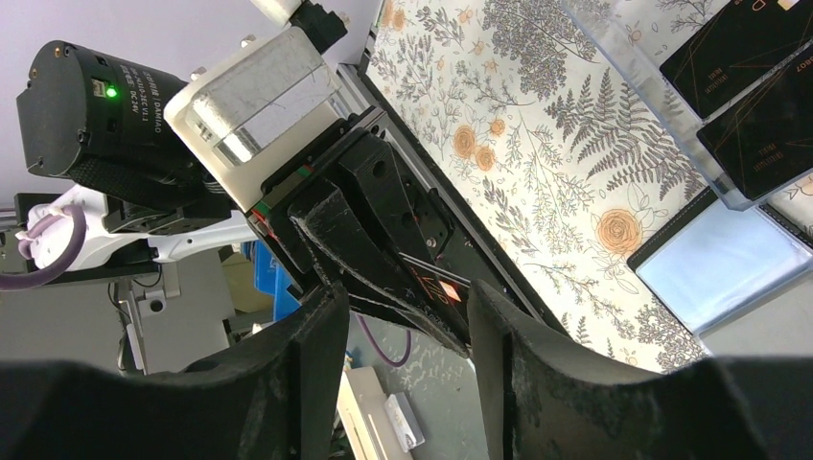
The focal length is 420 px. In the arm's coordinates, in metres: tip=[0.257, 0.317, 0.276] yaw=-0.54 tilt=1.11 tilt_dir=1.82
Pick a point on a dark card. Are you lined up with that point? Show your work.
Dark card: at (757, 29)
Going straight down, the gripper lands at: (711, 218)
Error right in the picture ≈ 0.011 m
Error up in the picture ≈ 0.124 m
Picture right, in the arm's axes = (cos(yaw), sin(yaw)) = (cos(-0.54), sin(-0.54)) = (0.858, -0.514)
Picture up, in the arm's axes = (-sin(yaw), cos(yaw)) = (0.514, 0.858)
Move = error right × picture right + error up × picture up = 0.011 × (0.858, -0.514) + 0.124 × (0.514, 0.858) = (0.073, 0.101) m
Target = tip + move = (0.257, 0.317) + (0.073, 0.101) = (0.330, 0.418) m
Distance to move = √(0.073² + 0.101²) = 0.125 m
Lined up (within 0.02 m)? 0.125 ≥ 0.02, so no
